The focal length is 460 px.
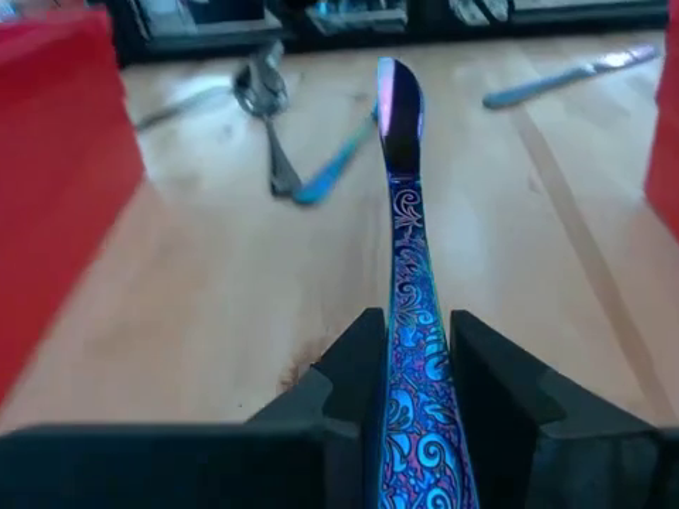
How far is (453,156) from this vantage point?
30.0 cm

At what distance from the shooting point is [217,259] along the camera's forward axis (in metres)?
0.243

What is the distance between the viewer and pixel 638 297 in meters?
0.185

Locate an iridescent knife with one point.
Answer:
(406, 255)

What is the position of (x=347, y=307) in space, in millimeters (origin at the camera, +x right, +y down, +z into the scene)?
(4, 23, 204)

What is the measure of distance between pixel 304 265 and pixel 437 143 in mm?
147

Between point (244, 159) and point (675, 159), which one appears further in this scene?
point (244, 159)

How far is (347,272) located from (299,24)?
0.401 meters

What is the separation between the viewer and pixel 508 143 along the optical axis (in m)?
0.306

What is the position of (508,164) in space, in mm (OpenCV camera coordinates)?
(107, -57, 284)

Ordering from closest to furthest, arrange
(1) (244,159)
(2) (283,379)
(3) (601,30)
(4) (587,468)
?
(4) (587,468), (2) (283,379), (1) (244,159), (3) (601,30)

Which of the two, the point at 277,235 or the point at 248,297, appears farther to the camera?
the point at 277,235

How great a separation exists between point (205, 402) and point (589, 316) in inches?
6.08

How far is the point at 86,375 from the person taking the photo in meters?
0.192

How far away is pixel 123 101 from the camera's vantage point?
0.306 m

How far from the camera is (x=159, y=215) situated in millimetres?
285

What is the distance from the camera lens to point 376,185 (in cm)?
28.2

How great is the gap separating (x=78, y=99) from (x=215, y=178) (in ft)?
0.291
